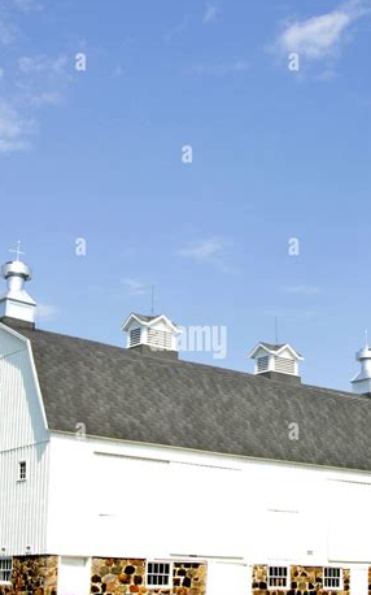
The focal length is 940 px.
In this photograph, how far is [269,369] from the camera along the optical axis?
1670 inches

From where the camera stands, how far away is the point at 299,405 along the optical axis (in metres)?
39.7

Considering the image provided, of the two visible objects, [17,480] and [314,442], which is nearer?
[17,480]

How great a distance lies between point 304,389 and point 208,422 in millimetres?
7242

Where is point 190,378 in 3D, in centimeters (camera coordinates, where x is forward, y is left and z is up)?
(3702, -18, -320)

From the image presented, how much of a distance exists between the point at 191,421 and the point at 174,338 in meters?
6.39

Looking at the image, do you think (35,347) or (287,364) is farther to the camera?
(287,364)

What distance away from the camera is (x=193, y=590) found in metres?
32.4

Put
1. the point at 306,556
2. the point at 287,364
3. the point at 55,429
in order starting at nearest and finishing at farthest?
the point at 55,429 → the point at 306,556 → the point at 287,364

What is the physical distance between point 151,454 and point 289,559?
741 centimetres

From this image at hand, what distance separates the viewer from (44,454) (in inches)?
1190

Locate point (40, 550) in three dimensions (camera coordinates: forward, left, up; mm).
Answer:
(29529, 4611, -8027)

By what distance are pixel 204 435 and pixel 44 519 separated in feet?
24.2

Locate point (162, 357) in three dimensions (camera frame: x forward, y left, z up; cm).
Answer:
(3846, 93, -247)

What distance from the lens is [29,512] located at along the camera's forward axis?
100.0ft

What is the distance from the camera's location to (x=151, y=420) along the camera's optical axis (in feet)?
110

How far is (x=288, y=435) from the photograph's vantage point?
3745cm

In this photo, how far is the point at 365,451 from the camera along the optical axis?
39.5m

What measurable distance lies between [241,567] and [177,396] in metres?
6.75

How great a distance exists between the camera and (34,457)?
30.7 m

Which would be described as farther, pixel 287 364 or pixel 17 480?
pixel 287 364

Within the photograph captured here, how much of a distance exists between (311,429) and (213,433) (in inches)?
224

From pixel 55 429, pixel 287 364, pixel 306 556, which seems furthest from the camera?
pixel 287 364
